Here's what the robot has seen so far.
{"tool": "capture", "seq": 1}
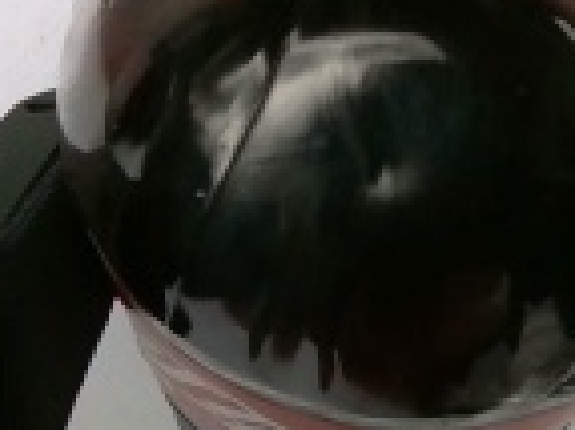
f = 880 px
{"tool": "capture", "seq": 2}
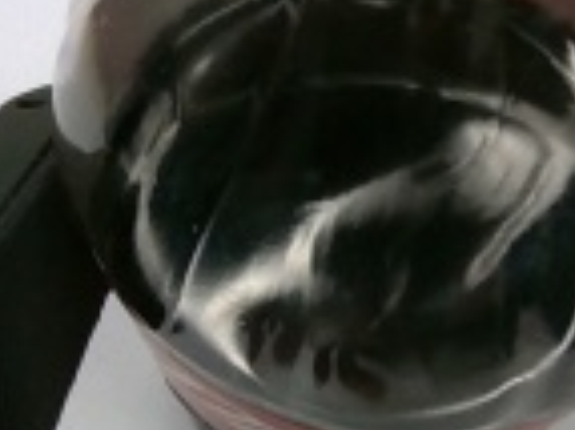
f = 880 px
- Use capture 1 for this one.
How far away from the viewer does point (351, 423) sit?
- 74 mm
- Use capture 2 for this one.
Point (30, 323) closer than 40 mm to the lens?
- no
